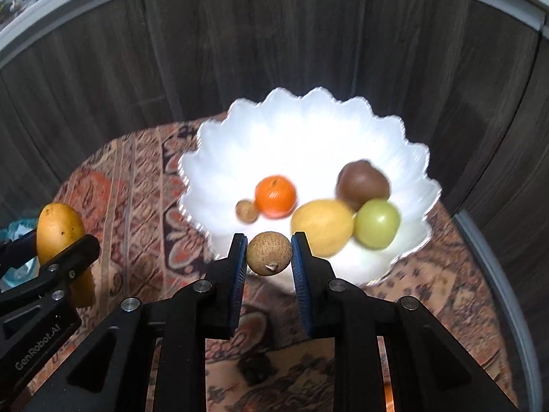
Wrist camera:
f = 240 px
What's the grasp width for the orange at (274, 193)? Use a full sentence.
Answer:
The orange at (274, 193) has a width of 44 mm.
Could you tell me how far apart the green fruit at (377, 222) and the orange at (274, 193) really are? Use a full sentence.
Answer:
Between the green fruit at (377, 222) and the orange at (274, 193), the distance is 108 mm.
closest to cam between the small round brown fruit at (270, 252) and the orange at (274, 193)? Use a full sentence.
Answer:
Of the small round brown fruit at (270, 252) and the orange at (274, 193), the shallower in depth is the small round brown fruit.
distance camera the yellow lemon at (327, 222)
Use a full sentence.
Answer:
Seen from the camera, the yellow lemon at (327, 222) lies at a depth of 207 mm.
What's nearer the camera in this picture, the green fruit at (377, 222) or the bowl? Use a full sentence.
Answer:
Comparing the green fruit at (377, 222) with the bowl, the nearer to the camera is the green fruit.
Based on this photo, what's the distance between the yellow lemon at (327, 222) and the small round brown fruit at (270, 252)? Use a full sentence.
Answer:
The yellow lemon at (327, 222) and the small round brown fruit at (270, 252) are 112 mm apart.
